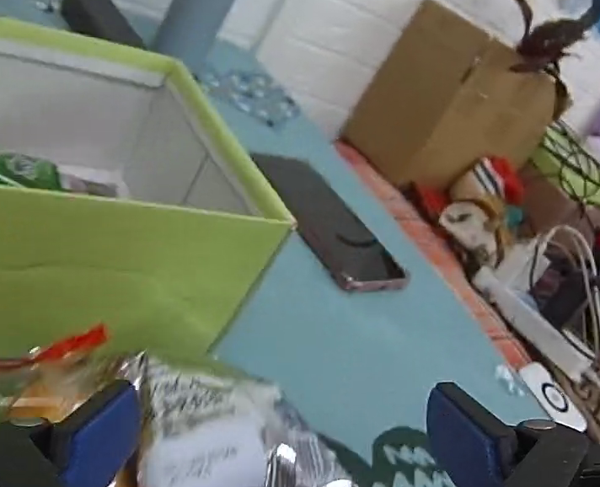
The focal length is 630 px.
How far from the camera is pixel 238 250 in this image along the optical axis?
270 millimetres

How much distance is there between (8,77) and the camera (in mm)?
321

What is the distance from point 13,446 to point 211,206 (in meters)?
0.23

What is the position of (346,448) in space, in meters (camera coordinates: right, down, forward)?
(0.025, 0.107, 0.315)

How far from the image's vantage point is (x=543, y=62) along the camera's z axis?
0.77 meters

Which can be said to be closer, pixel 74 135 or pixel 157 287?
pixel 157 287

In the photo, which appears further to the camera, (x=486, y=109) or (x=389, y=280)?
(x=486, y=109)

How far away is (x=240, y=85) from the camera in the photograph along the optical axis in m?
0.68

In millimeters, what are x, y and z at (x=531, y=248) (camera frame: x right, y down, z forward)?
(298, 7, 773)

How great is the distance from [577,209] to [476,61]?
1.055ft

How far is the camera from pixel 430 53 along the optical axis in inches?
34.05

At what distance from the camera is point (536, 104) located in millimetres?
914

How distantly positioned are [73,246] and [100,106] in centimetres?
16.8

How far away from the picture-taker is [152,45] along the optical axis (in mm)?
617

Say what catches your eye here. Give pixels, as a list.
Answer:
- silver foil bag (227,449)

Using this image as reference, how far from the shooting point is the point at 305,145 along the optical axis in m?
0.63

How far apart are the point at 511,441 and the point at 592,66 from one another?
128.1 cm

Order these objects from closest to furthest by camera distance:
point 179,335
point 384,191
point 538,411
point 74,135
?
point 179,335 → point 74,135 → point 538,411 → point 384,191
